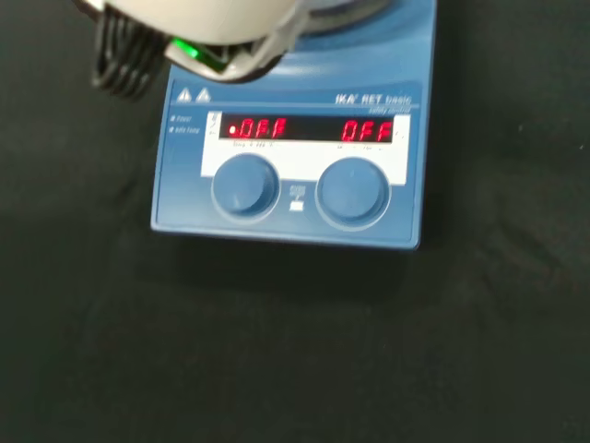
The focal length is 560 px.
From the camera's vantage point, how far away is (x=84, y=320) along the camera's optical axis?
34.7 centimetres

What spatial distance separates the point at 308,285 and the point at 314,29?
0.153m

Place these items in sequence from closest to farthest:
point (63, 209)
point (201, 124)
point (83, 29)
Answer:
point (201, 124)
point (63, 209)
point (83, 29)

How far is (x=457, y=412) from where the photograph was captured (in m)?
0.292

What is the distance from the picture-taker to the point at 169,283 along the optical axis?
1.148 ft

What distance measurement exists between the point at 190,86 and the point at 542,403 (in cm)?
26.5

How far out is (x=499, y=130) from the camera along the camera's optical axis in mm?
363

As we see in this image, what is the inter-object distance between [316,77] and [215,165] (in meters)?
0.080

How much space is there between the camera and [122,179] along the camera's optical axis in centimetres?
39.1

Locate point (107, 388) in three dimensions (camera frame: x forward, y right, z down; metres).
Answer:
(0.325, -0.109, 0.095)

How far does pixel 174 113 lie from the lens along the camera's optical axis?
0.347 m

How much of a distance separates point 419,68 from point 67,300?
255 millimetres

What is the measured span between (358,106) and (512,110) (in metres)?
0.114

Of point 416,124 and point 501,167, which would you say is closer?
point 416,124

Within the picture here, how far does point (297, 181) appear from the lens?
32.2 cm

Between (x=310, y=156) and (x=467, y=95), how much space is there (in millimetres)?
129

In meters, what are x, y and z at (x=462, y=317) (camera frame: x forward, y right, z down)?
(0.313, 0.091, 0.052)

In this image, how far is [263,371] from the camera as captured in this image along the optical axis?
31.6 cm

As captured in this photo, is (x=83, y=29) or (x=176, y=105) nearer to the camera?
(x=176, y=105)

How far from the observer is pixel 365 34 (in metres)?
0.336

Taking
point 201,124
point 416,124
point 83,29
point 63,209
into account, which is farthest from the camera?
point 83,29

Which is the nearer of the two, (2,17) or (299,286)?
(299,286)

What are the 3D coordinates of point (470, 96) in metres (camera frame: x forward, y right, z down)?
(0.379, 0.116, -0.084)
